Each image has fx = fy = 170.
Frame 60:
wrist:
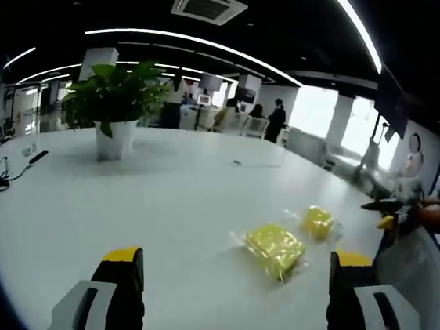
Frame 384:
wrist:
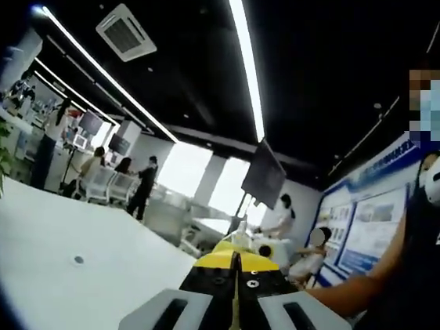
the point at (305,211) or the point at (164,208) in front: the point at (164,208)
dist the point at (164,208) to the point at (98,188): 1.339 m
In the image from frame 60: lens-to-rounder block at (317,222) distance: 0.307 m
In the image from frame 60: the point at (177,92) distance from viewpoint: 2.501 m
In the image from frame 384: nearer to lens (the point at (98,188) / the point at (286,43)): the point at (286,43)
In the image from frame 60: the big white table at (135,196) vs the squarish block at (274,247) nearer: the squarish block
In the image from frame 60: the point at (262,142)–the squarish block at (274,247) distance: 1.107 m
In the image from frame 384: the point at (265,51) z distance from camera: 1.550 m
